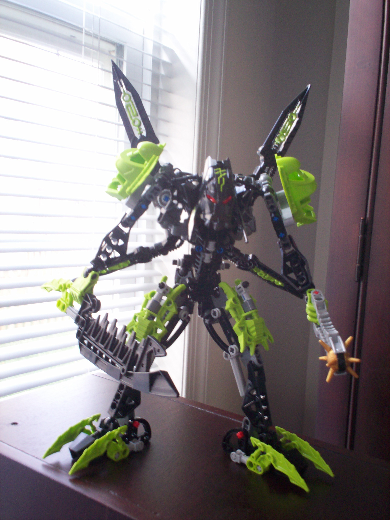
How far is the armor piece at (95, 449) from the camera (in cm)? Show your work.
Endpoints: (68, 473), (128, 447)
True size ≈ 4.7 cm
Apparent size = √((128 - 68)² + (473 - 447)²) = 65 px
Focal length ≈ 540 px
Distance = focal length · true size / apparent size = 540 · 4.7 / 65 = 39.0 cm
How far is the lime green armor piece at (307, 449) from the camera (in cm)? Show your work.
Endpoints: (275, 426), (334, 476)
True size ≈ 5.7 cm
Apparent size = √((334 - 275)² + (476 - 426)²) = 77 px
Distance = focal length · true size / apparent size = 540 · 5.7 / 77 = 40.0 cm
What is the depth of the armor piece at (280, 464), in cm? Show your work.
Endpoints: (247, 458), (309, 490)
True size ≈ 4.9 cm
Apparent size = √((309 - 247)² + (490 - 458)²) = 70 px
Distance = focal length · true size / apparent size = 540 · 4.9 / 70 = 37.8 cm
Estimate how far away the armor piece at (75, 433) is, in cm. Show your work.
Endpoints: (42, 458), (100, 413)
True size ≈ 5.5 cm
Apparent size = √((100 - 42)² + (458 - 413)²) = 73 px
Distance = focal length · true size / apparent size = 540 · 5.5 / 73 = 40.7 cm
